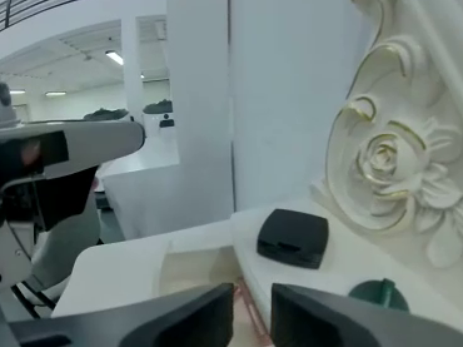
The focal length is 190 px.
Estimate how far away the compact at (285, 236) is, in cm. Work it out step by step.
Real size ~ 6.1 cm
Edges: (260, 230), (326, 246)
Apparent size = sqrt((326 - 260)**2 + (246 - 230)**2) = 68 px
Depth = focal length * real size / apparent size = 190 * 6.1 / 68 = 17.0 cm
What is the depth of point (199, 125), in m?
0.75
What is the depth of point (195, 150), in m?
0.78
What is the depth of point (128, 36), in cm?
190.1
